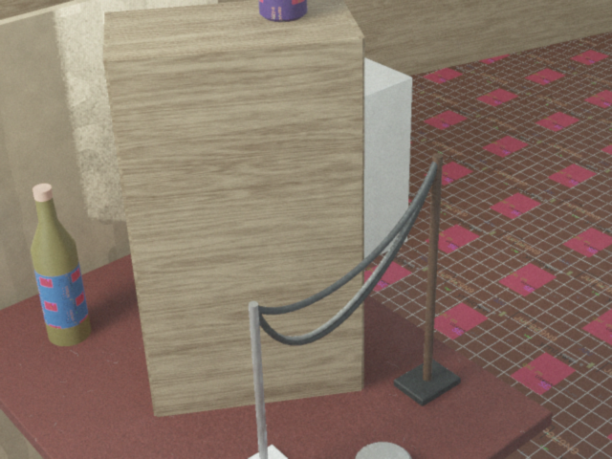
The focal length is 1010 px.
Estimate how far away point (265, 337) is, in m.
1.571
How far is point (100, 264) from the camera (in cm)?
201.7
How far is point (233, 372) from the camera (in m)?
1.598
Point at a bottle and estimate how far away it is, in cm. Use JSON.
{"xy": [58, 274], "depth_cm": 170.3}
